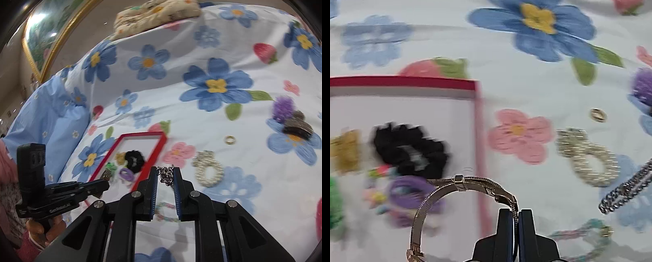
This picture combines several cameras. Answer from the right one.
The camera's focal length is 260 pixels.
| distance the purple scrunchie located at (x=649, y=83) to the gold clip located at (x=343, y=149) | 50 centimeters. |
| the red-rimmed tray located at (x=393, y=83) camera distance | 29 centimeters. |
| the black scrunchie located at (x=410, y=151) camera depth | 24 centimeters. |
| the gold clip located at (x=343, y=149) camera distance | 22 centimeters. |
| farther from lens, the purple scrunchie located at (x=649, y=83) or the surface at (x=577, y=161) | The purple scrunchie located at (x=649, y=83). |
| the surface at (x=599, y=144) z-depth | 31 centimeters. |
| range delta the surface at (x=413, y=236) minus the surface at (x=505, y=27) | -30 centimeters. |
